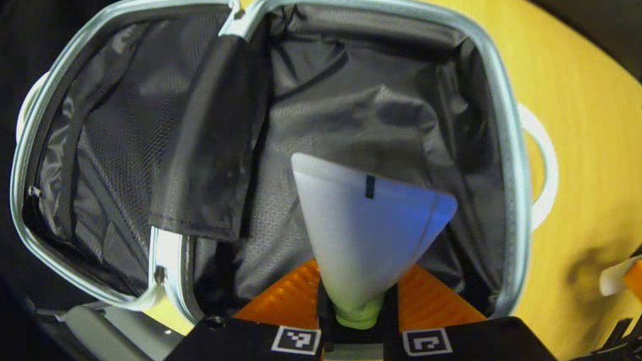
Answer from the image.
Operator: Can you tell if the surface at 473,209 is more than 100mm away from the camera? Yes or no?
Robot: yes
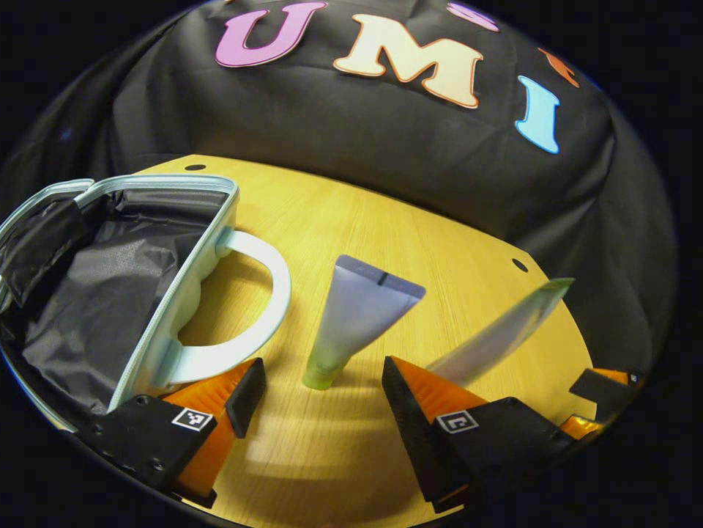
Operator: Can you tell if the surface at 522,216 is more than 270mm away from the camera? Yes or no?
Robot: yes
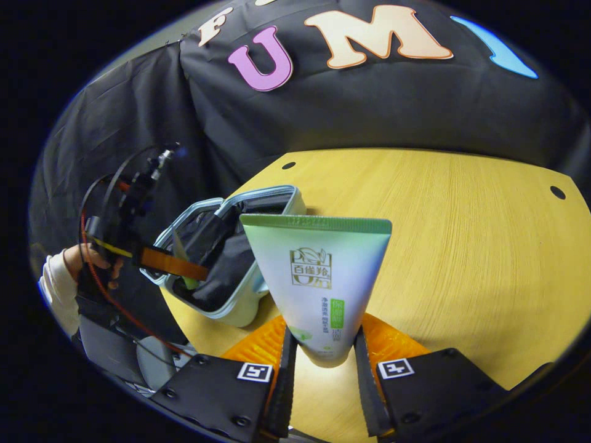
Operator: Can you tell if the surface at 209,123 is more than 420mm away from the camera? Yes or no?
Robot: yes
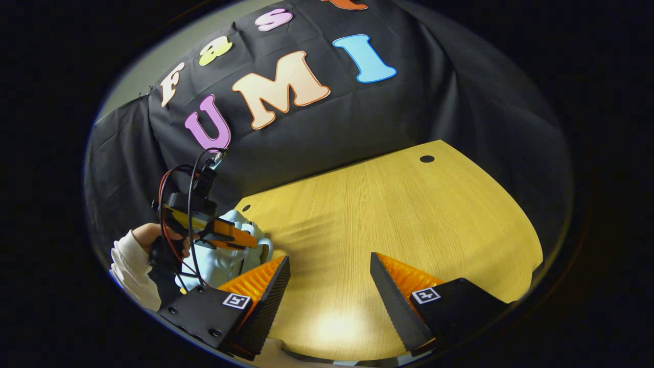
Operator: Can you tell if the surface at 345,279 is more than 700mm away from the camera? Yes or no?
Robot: no
